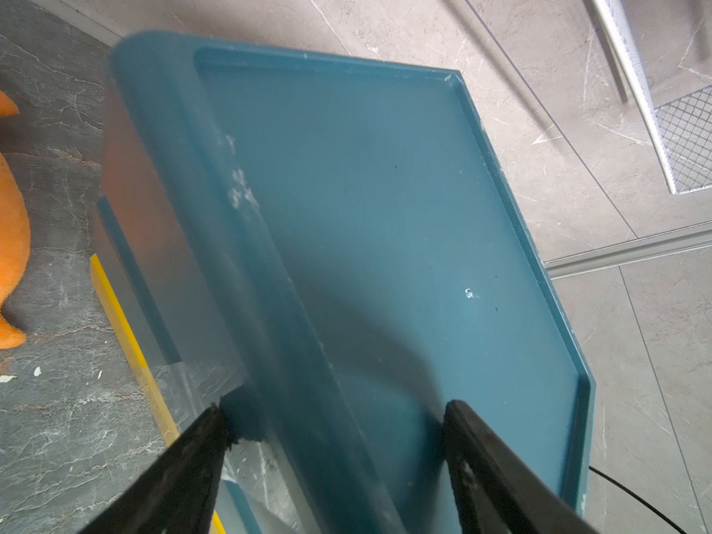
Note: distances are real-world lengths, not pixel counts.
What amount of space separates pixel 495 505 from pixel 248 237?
7.9 cm

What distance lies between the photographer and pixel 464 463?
0.284 ft

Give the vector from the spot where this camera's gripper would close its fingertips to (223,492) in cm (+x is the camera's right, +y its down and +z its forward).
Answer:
(-4.6, 3.7, 2.2)

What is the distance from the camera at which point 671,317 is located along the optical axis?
641 millimetres

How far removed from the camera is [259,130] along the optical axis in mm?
79

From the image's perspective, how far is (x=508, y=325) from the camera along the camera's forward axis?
0.152m

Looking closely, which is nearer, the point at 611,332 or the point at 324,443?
the point at 324,443

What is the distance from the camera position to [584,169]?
1.551 feet

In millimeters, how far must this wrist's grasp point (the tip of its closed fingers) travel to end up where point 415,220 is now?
74

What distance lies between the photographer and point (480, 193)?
6.60 inches

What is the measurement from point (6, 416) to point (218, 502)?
0.163 meters

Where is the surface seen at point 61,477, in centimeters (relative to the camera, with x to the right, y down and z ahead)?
(-18.9, 12.6, 18.2)

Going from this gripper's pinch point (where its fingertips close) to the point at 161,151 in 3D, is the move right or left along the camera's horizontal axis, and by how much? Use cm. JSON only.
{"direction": "left", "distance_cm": 3.4}

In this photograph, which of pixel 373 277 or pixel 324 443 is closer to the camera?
pixel 324 443

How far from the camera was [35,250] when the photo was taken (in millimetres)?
194

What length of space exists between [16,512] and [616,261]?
0.961 meters

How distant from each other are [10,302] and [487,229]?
0.300m

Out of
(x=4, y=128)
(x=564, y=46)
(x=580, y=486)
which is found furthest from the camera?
(x=564, y=46)

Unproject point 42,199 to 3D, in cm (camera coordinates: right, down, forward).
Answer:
(-23.2, -4.7, 20.2)

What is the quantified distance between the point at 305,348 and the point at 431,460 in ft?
0.196

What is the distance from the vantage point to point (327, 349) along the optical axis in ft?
0.257

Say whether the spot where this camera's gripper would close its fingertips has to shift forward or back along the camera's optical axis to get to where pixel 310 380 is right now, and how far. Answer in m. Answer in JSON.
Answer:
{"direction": "back", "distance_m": 0.035}

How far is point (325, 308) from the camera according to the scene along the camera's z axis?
0.265ft

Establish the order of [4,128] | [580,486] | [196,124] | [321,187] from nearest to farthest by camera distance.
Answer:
[196,124]
[321,187]
[580,486]
[4,128]

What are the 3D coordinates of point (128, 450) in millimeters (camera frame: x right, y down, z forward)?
(-163, 123, 206)
